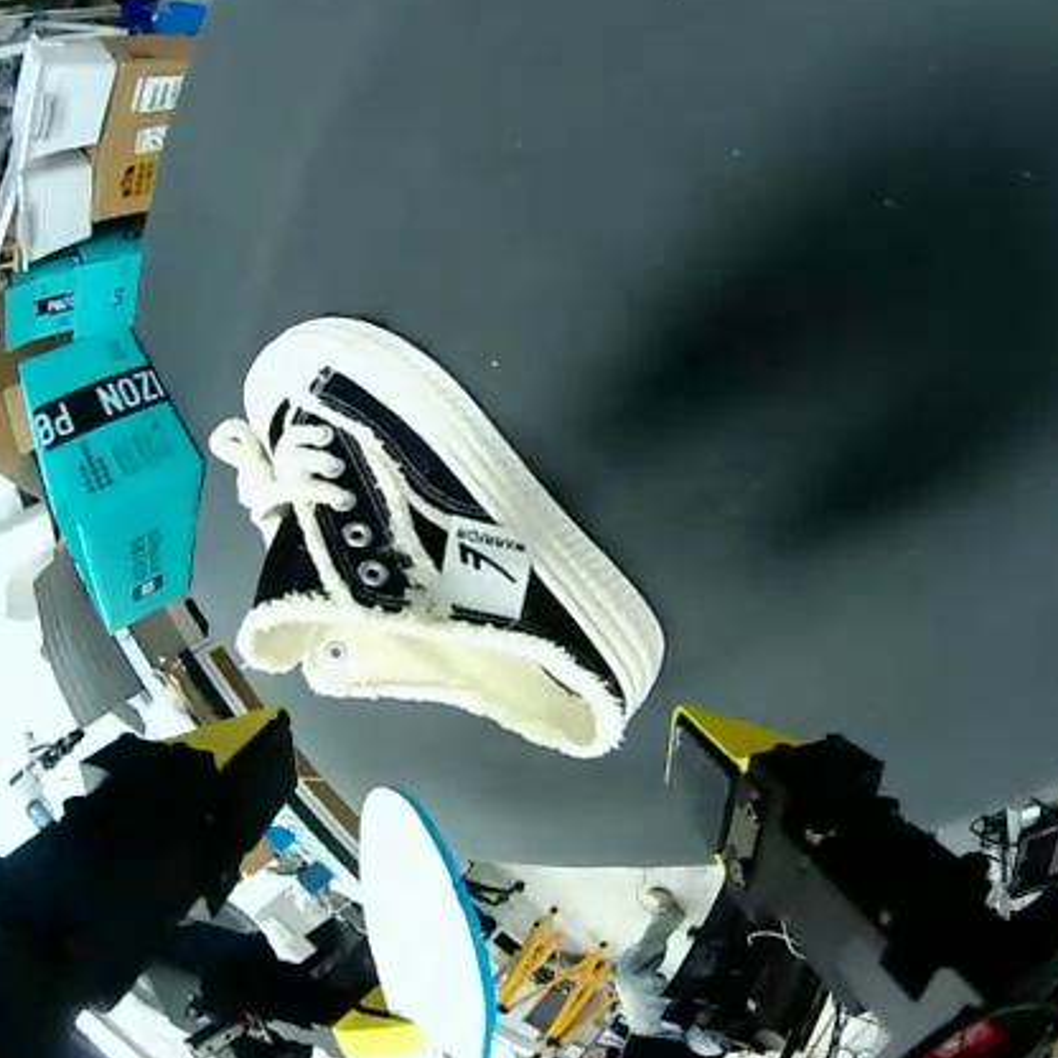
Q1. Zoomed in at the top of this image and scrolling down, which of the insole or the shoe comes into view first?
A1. the shoe

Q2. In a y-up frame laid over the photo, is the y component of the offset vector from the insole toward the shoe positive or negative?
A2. positive

